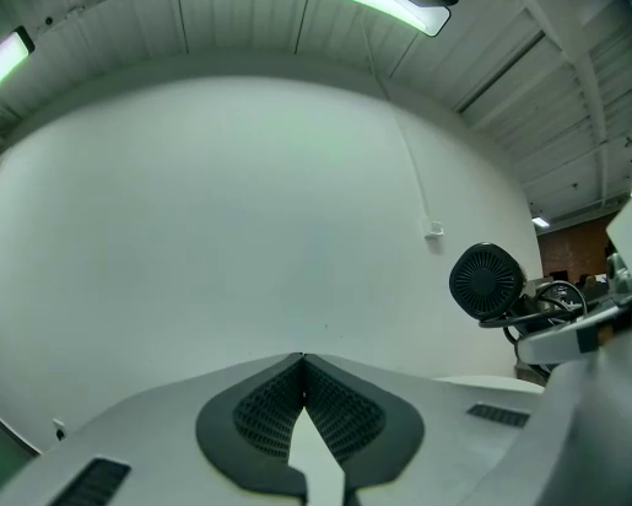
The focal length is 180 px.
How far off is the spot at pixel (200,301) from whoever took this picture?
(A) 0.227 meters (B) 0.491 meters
(B)
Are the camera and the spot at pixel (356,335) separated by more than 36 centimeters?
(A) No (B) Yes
(B)
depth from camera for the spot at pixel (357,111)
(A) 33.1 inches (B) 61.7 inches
(A)
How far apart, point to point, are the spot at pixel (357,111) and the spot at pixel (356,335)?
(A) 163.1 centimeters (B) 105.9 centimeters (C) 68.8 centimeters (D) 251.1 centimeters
(B)
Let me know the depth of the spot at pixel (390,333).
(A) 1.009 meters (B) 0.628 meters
(B)
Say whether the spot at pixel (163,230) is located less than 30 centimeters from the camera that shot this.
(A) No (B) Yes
(A)
